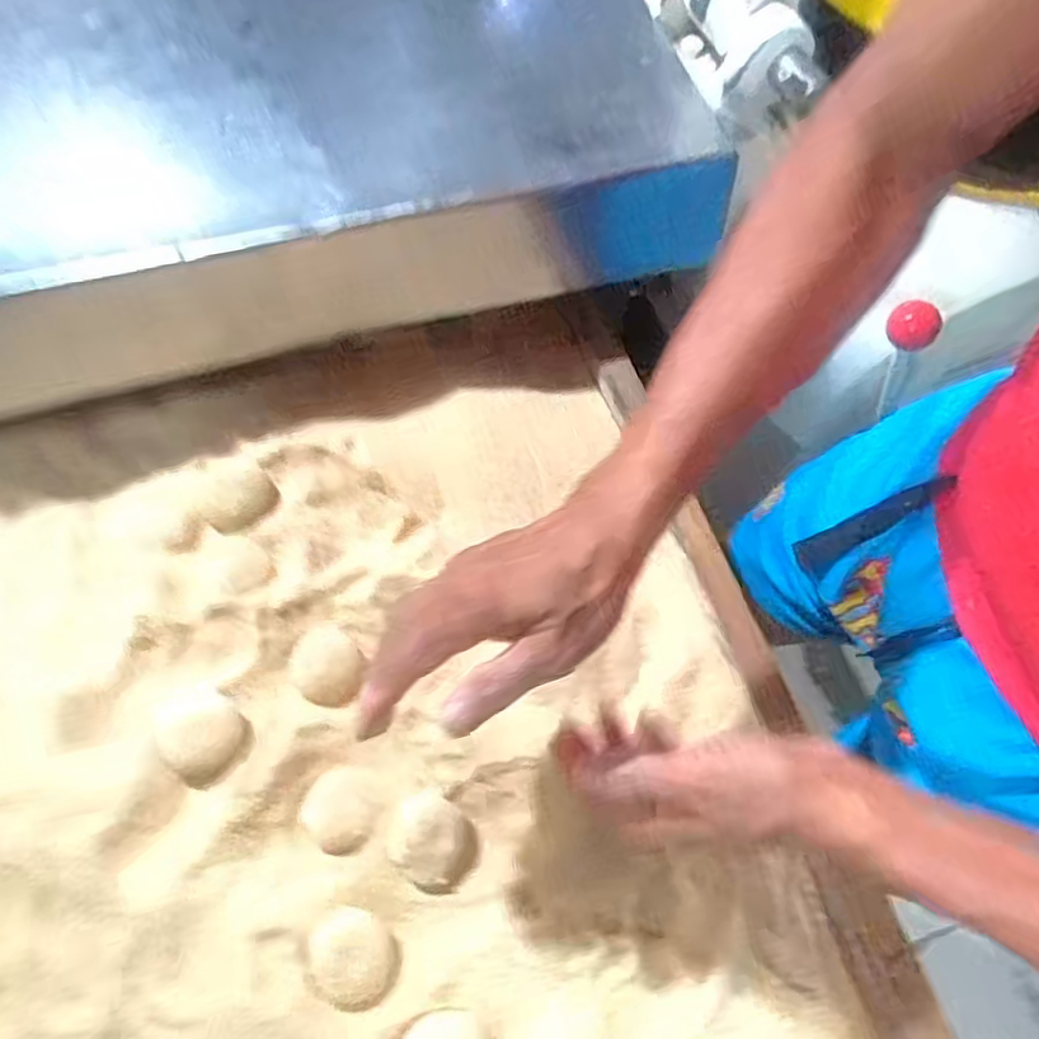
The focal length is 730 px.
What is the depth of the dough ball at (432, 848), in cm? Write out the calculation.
Edge pixels: (431, 789), (431, 894)
True size ≈ 6.6 cm
Size in pixels = 894 − 789 = 105 px
Distance from the camera = focal length × true size / size in pixels = 730 × 6.6 / 105 = 45.9 cm
